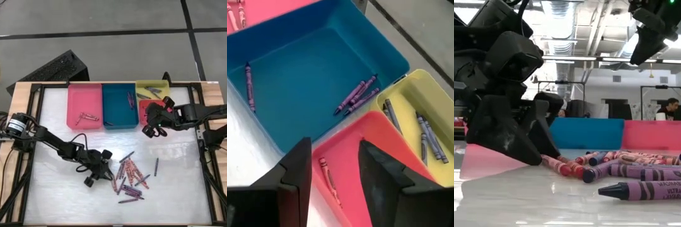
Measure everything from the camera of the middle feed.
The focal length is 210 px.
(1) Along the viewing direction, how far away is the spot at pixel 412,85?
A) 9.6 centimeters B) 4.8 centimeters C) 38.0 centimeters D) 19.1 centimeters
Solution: C
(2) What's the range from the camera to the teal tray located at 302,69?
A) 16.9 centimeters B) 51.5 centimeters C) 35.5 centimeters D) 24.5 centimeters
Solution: C
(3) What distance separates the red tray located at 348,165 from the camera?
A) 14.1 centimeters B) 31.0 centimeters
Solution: B
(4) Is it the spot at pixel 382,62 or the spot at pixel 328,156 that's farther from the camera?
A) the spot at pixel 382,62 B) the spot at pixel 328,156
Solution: A
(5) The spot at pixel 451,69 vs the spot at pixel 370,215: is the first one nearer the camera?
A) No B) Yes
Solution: A
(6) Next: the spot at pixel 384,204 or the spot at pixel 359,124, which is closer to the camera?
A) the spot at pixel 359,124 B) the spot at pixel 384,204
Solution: B
